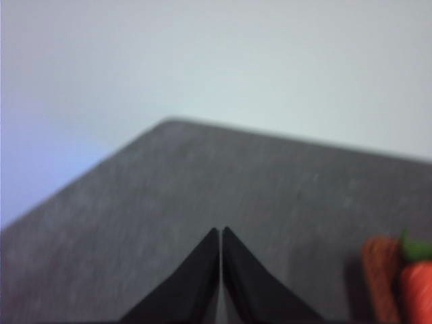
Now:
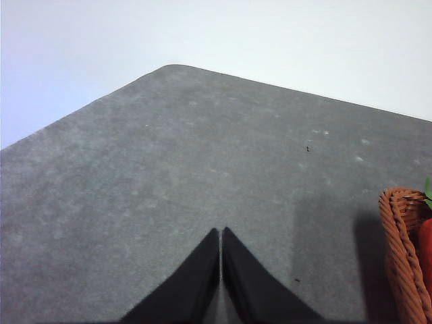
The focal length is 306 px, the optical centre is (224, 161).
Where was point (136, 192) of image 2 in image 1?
[141, 250]
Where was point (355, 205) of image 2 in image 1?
[345, 250]
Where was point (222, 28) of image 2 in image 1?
[214, 85]
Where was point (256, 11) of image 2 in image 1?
[244, 69]
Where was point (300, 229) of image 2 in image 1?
[294, 278]
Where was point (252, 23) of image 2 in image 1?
[241, 80]
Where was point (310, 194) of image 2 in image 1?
[302, 242]
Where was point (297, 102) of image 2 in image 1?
[287, 148]
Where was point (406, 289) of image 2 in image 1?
out of view
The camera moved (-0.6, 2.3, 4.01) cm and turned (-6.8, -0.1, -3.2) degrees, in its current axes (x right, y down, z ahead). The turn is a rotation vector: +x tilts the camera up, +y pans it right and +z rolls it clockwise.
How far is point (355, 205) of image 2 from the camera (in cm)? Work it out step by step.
Same point in image 1: (345, 250)
Lens distortion: small
With the camera's turn undone = (345, 250) rotated by (6.8, 0.1, 3.2) degrees = (338, 218)
Disparity in x = 338 - 355 = -17 px
Pixels from centre = 338 - 224 = 114 px
Depth = (focal length * move right - pixels from centre * move ahead) / disparity = (306 * (-0.6) - 114 * 4.01) / (-17) = (-183.6 - 457.14) / (-17) = -640.74 / (-17) = 37.7 cm
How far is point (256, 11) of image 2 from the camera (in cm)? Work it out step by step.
Same point in image 1: (244, 69)
Lens distortion: small
With the camera's turn undone = (244, 69) rotated by (6.8, 0.1, 3.2) degrees = (252, 29)
Disparity in y = 29 - 11 = 18 px
Pixels from centre = 29 - 161 = -132 px
Depth = (focal length * move down - pixels from centre * move ahead) / disparity = (306 * 2.3 - (-132) * 4.01) / 18 = (703.8 - (-529.32)) / 18 = 1233.12 / 18 = 68.5 cm
